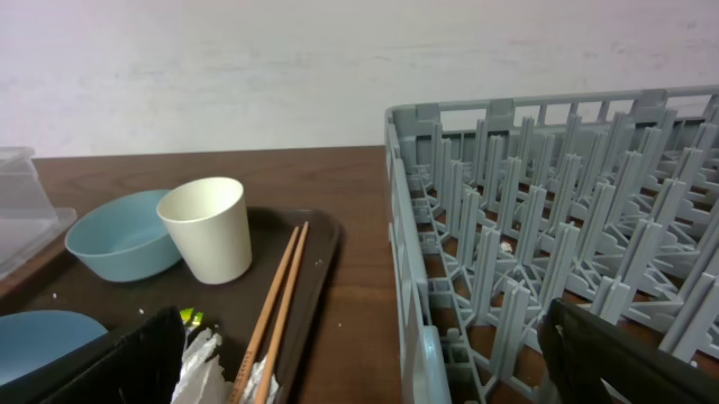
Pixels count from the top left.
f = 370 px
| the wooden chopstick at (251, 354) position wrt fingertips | Left by 3.1 inches, down by 5.8 inches and forward by 5.0 inches |
